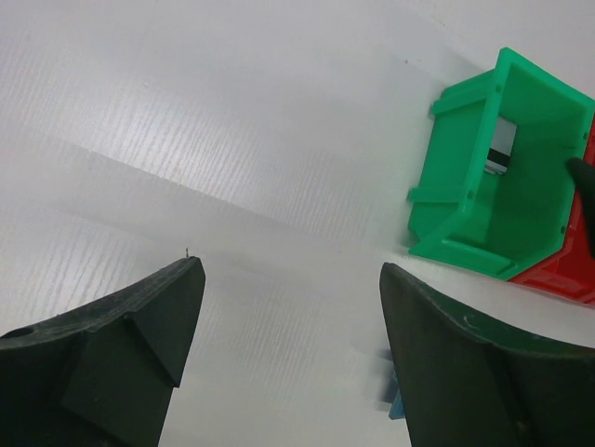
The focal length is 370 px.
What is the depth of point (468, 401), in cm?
6.9
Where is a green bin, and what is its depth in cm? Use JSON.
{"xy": [480, 221], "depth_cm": 38.6}
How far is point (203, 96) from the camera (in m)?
0.288
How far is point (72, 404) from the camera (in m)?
0.067
